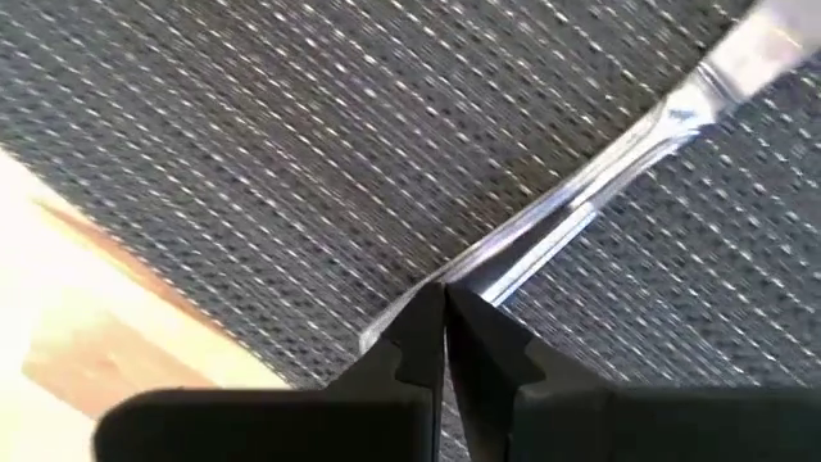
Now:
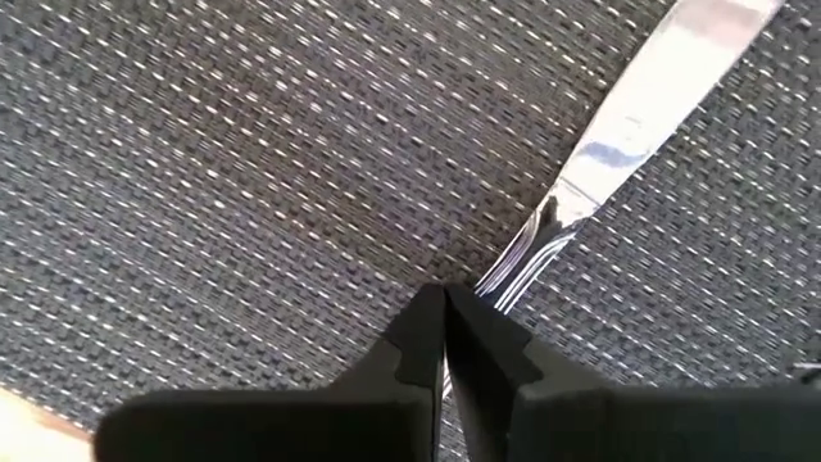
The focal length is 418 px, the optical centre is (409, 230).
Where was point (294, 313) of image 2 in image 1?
[427, 218]
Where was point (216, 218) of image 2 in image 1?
[366, 107]
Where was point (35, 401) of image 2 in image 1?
[158, 272]
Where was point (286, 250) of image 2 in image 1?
[432, 150]
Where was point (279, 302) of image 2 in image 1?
[414, 203]
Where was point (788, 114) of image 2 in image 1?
out of view
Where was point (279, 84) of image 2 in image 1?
out of view
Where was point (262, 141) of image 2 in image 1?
[429, 30]
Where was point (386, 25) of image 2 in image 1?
out of view
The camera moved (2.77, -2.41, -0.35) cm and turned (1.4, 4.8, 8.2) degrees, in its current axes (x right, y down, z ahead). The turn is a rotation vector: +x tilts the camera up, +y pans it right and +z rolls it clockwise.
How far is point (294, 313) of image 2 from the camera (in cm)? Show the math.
Match in image 1: (427, 218)
Lens distortion: small
Without the rotation = (427, 218) rotated by (-1.4, -4.8, -8.2) degrees = (391, 228)
Shift in x = 391 - 294 = 97 px
Pixels from centre = 391 - 409 = -18 px
Depth = (focal length · move right - pixels from centre · move ahead) / shift = (418 · 2.77 - (-18) · (-0.35)) / 97 = (1157.86 - 6.3) / 97 = 1151.56 / 97 = 11.9 cm
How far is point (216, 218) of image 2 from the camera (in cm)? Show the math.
Match in image 1: (366, 107)
Lens distortion: small
Without the rotation = (366, 107) rotated by (-1.4, -4.8, -8.2) degrees = (314, 126)
Shift in x = 314 - 216 = 98 px
Pixels from centre = 314 - 409 = -95 px
Depth = (focal length · move right - pixels from centre · move ahead) / shift = (418 · 2.77 - (-95) · (-0.35)) / 98 = (1157.86 - 33.25) / 98 = 1124.61 / 98 = 11.5 cm
